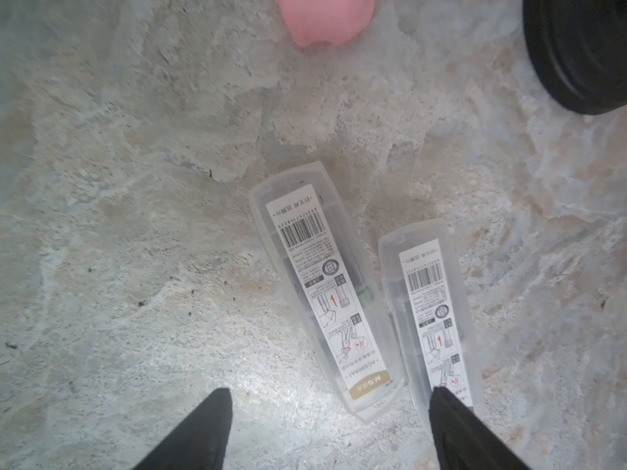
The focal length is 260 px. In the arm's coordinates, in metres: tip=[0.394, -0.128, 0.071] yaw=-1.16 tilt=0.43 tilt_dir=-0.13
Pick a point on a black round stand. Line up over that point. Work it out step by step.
Black round stand: pixel (603, 48)
Going straight down, the gripper lands at: (314, 341)
Gap right in the picture ≈ 0.172 m
Gap up in the picture ≈ 0.151 m
Picture right, in the arm's axes = (cos(yaw), sin(yaw)) = (cos(-1.16), sin(-1.16)) = (0.399, -0.917)
Picture up, in the arm's axes = (-sin(yaw), cos(yaw)) = (0.917, 0.399)
Move = gap right · picture right + gap up · picture up = 0.172 · (0.399, -0.917) + 0.151 · (0.917, 0.399) = (0.207, -0.097) m
Target = tip + move = (0.394, -0.128) + (0.207, -0.097) = (0.601, -0.225) m
Distance to move = √(0.207² + (-0.097)²) = 0.229 m
Already lined up (within 0.02 m)? 0.229 ≥ 0.02, so no
